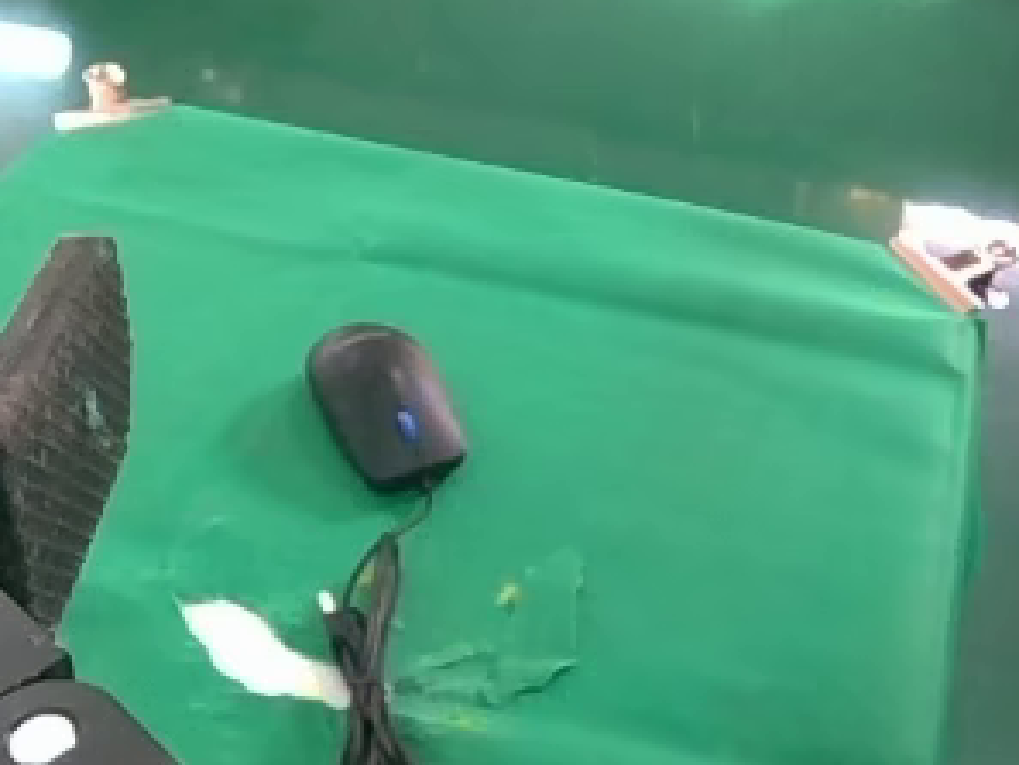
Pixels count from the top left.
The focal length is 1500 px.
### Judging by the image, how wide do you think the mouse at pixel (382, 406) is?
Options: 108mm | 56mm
56mm

